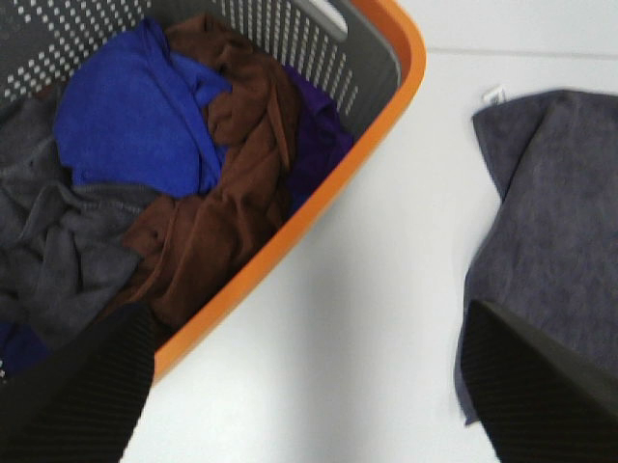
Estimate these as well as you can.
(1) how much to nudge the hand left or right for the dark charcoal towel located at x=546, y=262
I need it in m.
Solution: right 0.234m
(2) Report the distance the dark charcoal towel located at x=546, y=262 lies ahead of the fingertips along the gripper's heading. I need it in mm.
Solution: 309mm
